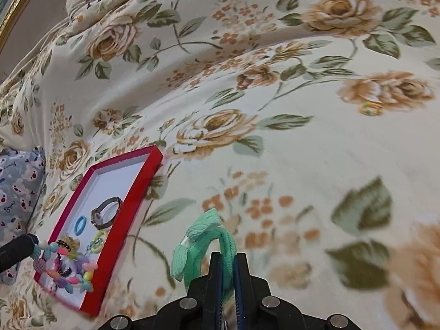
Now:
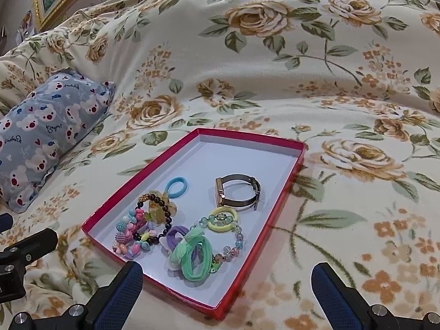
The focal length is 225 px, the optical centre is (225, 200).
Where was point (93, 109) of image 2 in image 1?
[33, 175]
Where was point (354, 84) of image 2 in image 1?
[214, 51]
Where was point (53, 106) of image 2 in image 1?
[2, 190]
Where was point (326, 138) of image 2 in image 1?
[182, 125]
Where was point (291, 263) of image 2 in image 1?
[130, 264]
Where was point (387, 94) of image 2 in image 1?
[253, 41]
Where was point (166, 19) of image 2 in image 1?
[49, 78]
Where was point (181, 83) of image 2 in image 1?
[81, 126]
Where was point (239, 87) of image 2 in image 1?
[122, 107]
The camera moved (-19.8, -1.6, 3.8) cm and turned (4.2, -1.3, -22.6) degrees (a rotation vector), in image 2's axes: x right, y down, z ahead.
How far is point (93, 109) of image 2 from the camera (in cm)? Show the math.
Match in image 1: (33, 175)
Lens distortion: too large to triangulate
Depth by eye ~ 63.2 cm
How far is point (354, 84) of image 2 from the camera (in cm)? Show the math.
Match in image 1: (214, 51)
Lens distortion: too large to triangulate
Depth by eye ~ 42.1 cm
